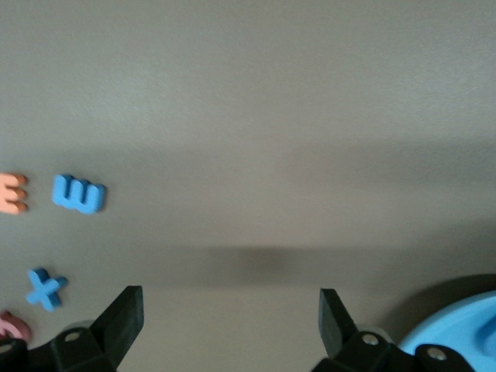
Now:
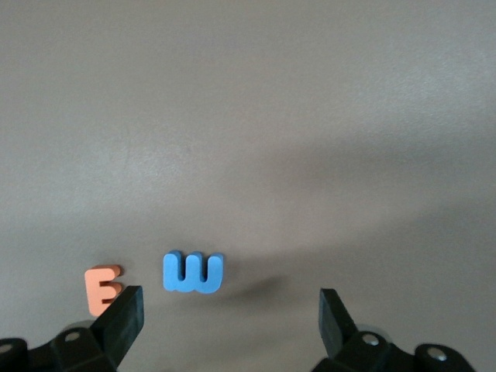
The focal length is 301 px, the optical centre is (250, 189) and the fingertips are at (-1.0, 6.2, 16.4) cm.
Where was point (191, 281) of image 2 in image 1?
[73, 201]
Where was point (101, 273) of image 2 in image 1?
[7, 179]
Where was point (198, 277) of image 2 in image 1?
[79, 199]
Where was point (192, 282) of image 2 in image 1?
[74, 202]
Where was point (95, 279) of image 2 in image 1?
[2, 182]
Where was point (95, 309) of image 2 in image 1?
[0, 206]
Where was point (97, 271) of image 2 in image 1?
[4, 176]
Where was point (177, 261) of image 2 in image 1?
[65, 182]
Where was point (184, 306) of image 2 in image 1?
[67, 219]
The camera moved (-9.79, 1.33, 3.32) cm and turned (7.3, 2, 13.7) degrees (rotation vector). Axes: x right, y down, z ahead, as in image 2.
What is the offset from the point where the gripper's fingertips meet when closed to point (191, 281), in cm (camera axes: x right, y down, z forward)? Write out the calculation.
Same point in image 1: (73, 201)
Lens distortion: small
Without the rotation = (73, 201) rotated by (-7.3, -2, -13.7) degrees = (67, 285)
Disparity in x = 67 - 191 = -124 px
Pixels from centre = 67 - 250 = -183 px
Depth = (focal length * move right - pixels from centre * move ahead) / disparity = (301 * (-9.79) - (-183) * 3.32) / (-124) = (-2946.79 - (-607.56)) / (-124) = -2339.23 / (-124) = 18.9 cm
Right of the camera = (x - centre x) * depth / focal length = (191 - 250) * 18.9 / 301 = -3.7 cm
Down from the camera = (y - centre y) * depth / focal length = (281 - 189) * 18.9 / 301 = 5.8 cm
From the fingertips = (right, down, depth) - fingertips = (-3.7, 5.8, 18.9) - (-1.0, 6.2, 16.4) = (-2.7, -0.4, 2.5) cm
Is that point where the fingertips would close? no
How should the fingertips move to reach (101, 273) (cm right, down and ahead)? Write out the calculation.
Same point in image 1: (7, 179)
Lens distortion: small
Without the rotation = (7, 179) rotated by (-7.3, -2, -13.7) degrees = (-6, 279)
Disparity in x = -6 - 101 = -107 px
Pixels from centre = -6 - 250 = -256 px
Depth = (focal length * move right - pixels from centre * move ahead) / disparity = (301 * (-9.79) - (-256) * 3.32) / (-107) = (-2946.79 - (-849.92)) / (-107) = -2096.87 / (-107) = 19.6 cm
Right of the camera ~ -9.8 cm
Down from the camera ~ 5.6 cm
From the fingertips = (right, down, depth) - fingertips = (-9.8, 5.6, 19.6) - (-1.0, 6.2, 16.4) = (-8.8, -0.6, 3.2) cm
Is that point where the fingertips would close? no
